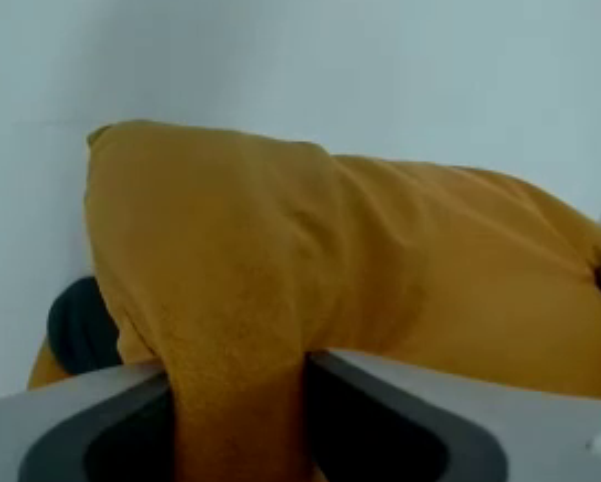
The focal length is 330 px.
Estimate how far the spot at pixel (x=361, y=76) lies from the spot at pixel (x=524, y=49) in the physical scene. Close to 49.5 centimetres.
Estimate how far the spot at pixel (x=507, y=34) lies from the spot at pixel (x=374, y=82) in the physical scene. Close to 39.9 centimetres.
Estimate how far the spot at pixel (x=93, y=85) lies from the spot at pixel (x=420, y=100) in the physical scene. Close to 60.3 centimetres.
